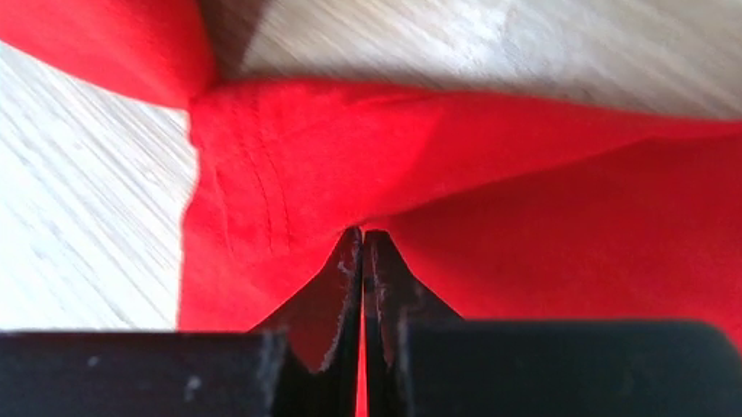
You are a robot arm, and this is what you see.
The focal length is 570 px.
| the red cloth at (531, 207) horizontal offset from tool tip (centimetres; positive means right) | 3.8 |
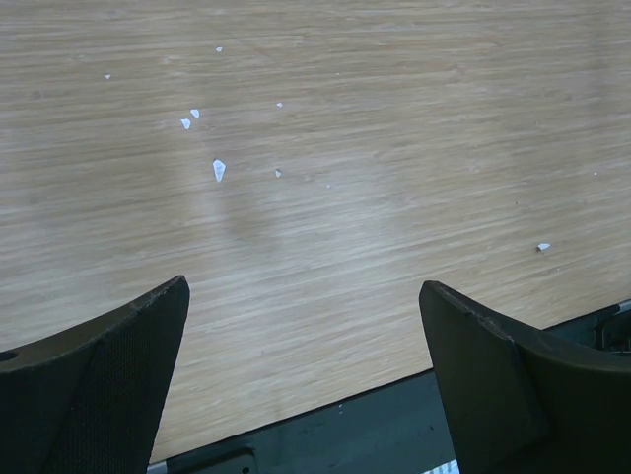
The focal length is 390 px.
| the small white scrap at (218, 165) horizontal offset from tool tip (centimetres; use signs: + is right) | -7.1 |
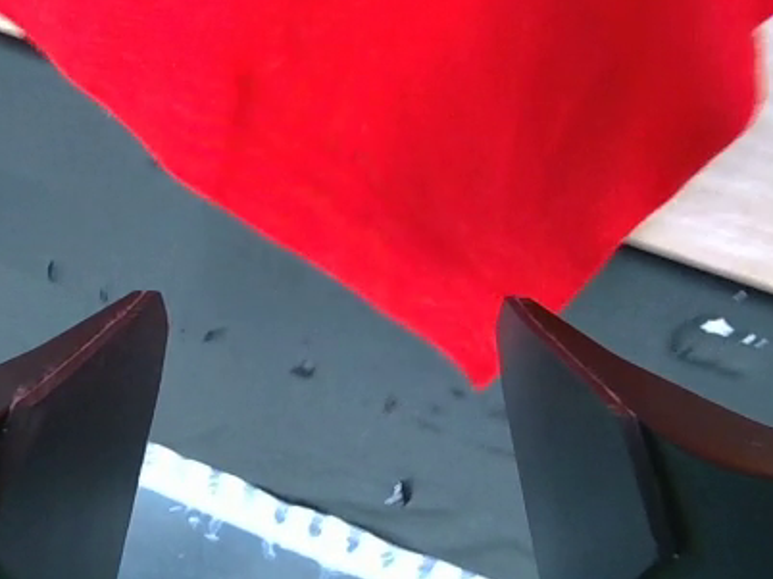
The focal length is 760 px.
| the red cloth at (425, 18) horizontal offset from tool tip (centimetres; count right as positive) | 1.9 |
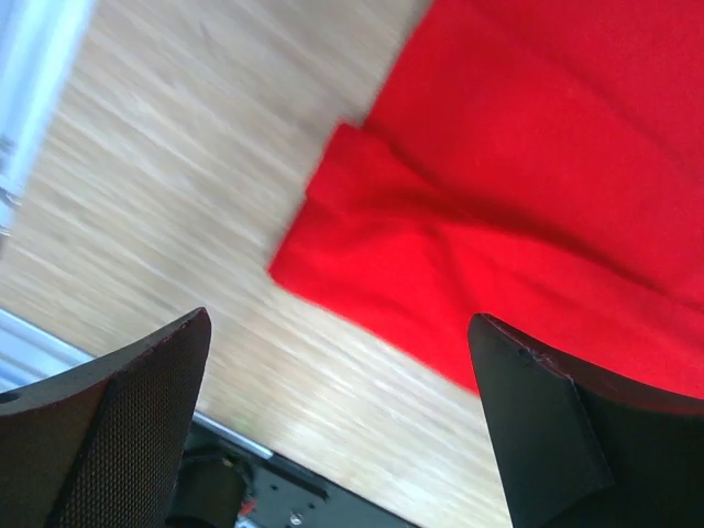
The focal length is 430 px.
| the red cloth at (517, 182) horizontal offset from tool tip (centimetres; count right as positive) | 10.4 |
